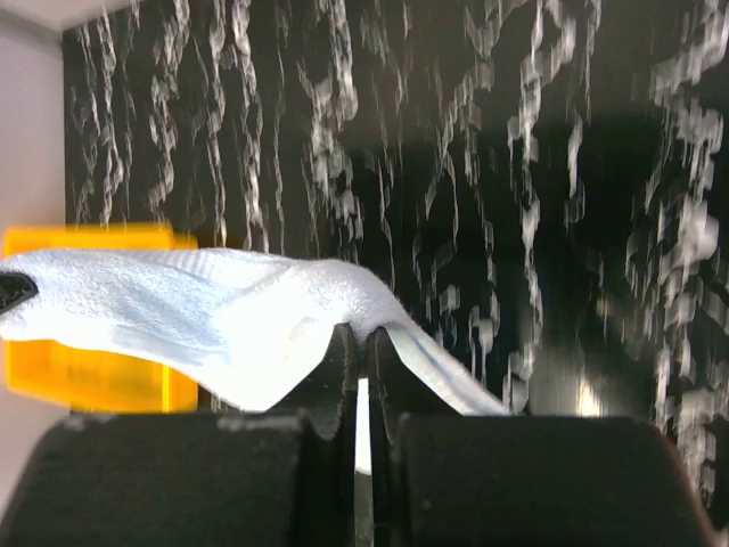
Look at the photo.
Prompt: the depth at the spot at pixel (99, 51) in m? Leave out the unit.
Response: 0.672

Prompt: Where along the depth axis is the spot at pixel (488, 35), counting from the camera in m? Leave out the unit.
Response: 0.417

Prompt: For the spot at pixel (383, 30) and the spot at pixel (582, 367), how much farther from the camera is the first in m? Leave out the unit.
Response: 0.077

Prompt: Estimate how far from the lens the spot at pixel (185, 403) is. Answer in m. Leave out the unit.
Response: 0.567

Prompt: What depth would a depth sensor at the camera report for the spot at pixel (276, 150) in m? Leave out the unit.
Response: 0.528

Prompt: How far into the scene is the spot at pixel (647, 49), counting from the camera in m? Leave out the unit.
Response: 0.361

